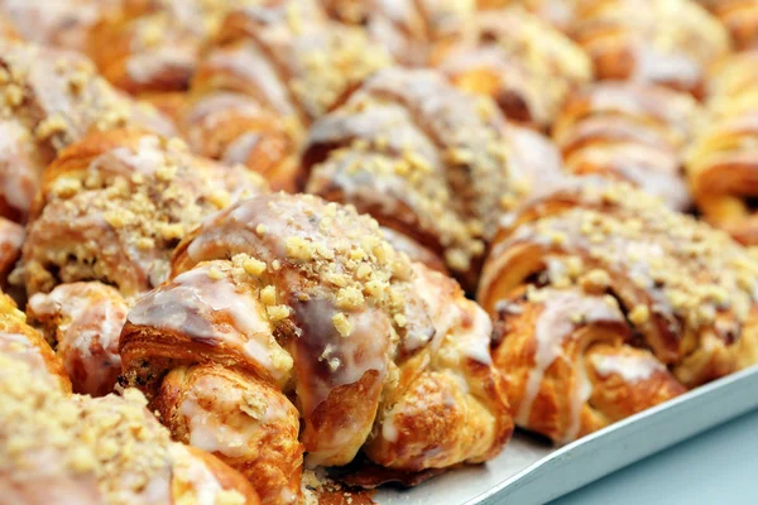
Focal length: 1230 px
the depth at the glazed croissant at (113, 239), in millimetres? Close to 438 mm.
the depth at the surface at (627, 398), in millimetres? Close to 464 mm.
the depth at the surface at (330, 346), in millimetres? Close to 395 mm.
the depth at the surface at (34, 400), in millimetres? Close to 347 mm.
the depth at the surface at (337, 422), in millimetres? Close to 403 mm.
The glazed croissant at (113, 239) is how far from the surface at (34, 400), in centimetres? Best guess: 10.2 cm.
